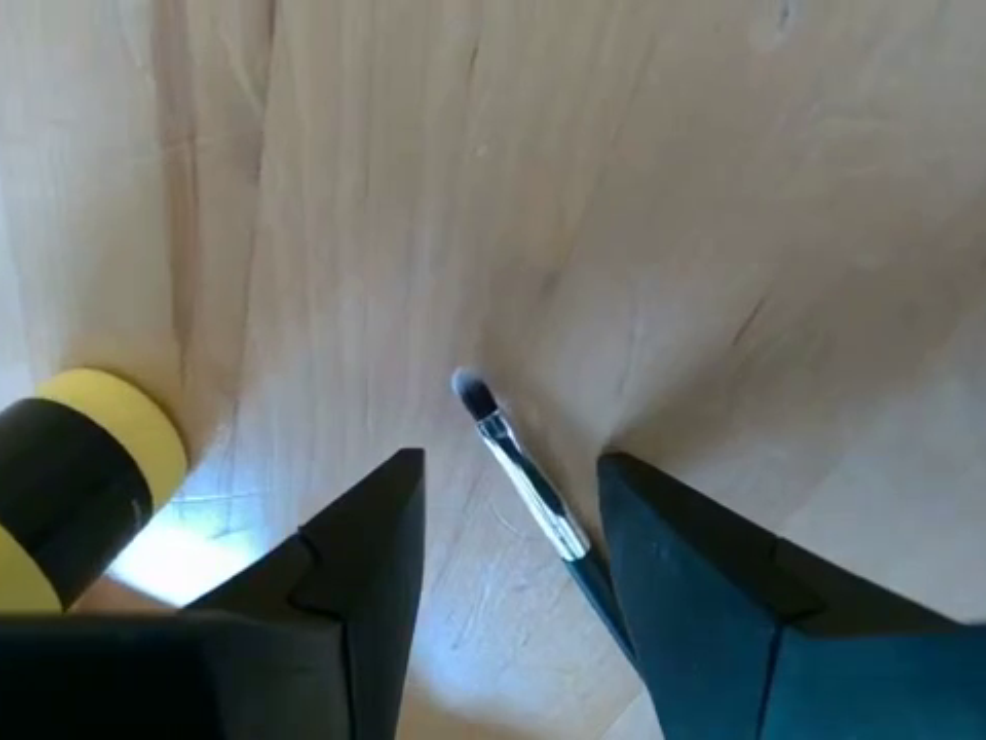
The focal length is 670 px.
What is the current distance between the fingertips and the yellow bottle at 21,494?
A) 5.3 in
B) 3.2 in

B

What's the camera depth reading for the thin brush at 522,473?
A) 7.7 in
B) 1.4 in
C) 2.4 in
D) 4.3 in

D

